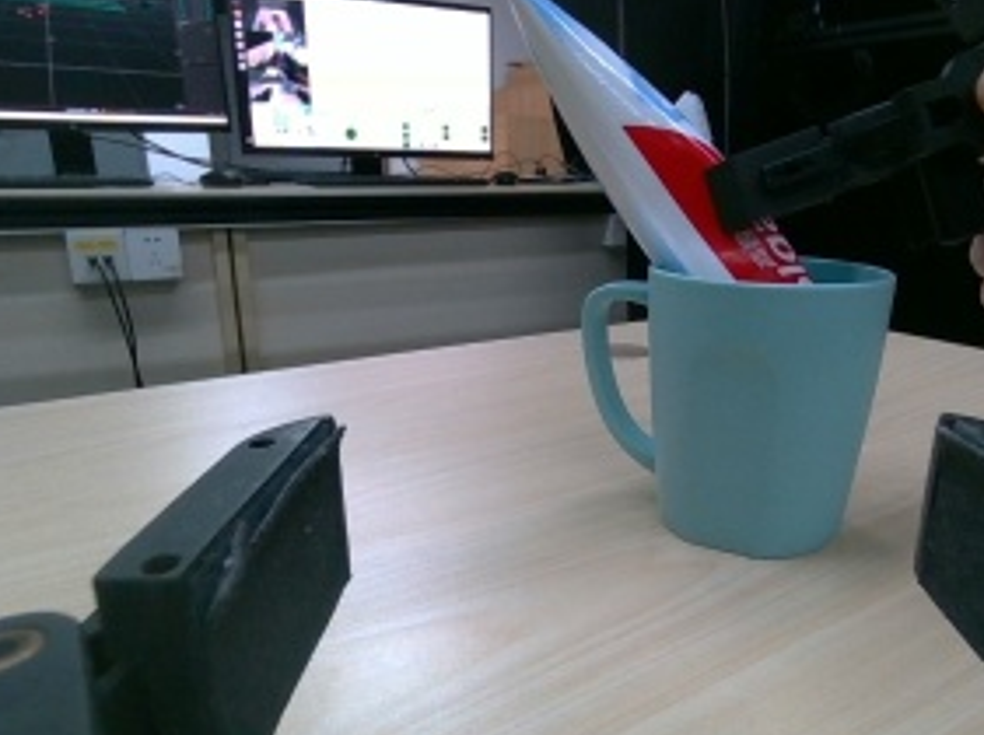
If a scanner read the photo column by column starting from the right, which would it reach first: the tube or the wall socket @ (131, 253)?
the tube
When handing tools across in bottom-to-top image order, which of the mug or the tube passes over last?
the tube
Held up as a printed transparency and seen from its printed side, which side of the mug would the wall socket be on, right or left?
left
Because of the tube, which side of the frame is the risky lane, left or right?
right
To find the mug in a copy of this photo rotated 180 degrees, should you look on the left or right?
left
